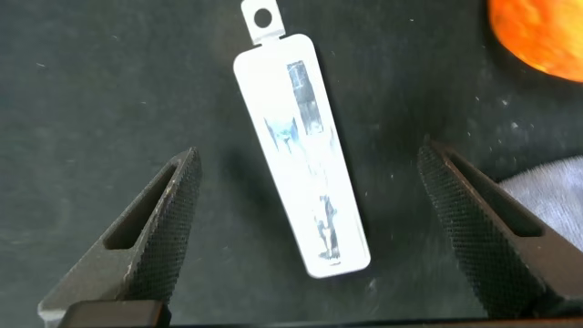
1. Which is the more distant of the orange near (537, 36) and pixel (209, 33)?
Pixel (209, 33)
2. Distance of pixel (526, 234) from the lens, in cm?
Approx. 7.4 centimetres
3. depth of pixel (128, 194)
In cm, please.
Approx. 15.8 centimetres
4. Need depth of pixel (97, 210) from the camera. In cm, please.
Approx. 16.2 centimetres
5. Please compare pixel (209, 225) and pixel (348, 117) and say which is nearer to the camera.
Pixel (348, 117)
6. Tell me the distance between the camera and pixel (326, 127). In cm, please.
Approx. 13.7 centimetres
